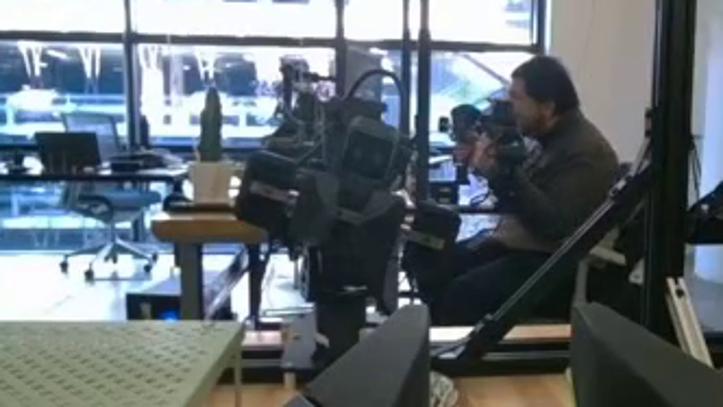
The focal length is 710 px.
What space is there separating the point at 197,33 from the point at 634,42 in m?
2.481

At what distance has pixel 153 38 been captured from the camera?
13.268 ft

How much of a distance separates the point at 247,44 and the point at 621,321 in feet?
13.492

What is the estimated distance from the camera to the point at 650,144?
2.463 feet

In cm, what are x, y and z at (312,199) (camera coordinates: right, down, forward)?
(-3.8, -0.3, 58.9)

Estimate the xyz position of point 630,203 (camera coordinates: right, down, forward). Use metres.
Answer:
(0.295, 0.000, 0.746)

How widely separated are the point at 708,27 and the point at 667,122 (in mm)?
3844

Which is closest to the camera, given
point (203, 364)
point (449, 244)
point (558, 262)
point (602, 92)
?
point (203, 364)

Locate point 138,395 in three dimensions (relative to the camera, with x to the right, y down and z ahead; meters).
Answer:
(-0.115, 0.100, 0.381)

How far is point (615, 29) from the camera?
395.1 centimetres

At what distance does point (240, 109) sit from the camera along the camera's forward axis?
407.9 cm

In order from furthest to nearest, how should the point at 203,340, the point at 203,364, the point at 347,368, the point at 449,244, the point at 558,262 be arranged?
the point at 558,262
the point at 449,244
the point at 203,340
the point at 203,364
the point at 347,368

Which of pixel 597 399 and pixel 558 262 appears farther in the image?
pixel 558 262

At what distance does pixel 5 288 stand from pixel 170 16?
5.833ft

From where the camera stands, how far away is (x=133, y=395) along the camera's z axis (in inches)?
14.99

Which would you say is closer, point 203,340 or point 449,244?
point 203,340

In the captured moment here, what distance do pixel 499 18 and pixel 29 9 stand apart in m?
2.576

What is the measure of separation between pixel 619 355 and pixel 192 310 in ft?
6.807

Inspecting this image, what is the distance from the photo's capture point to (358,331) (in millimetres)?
762

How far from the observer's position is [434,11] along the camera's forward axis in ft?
13.163

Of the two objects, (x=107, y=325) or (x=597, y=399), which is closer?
(x=597, y=399)

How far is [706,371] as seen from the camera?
7.6 cm

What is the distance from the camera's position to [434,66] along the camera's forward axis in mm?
4033
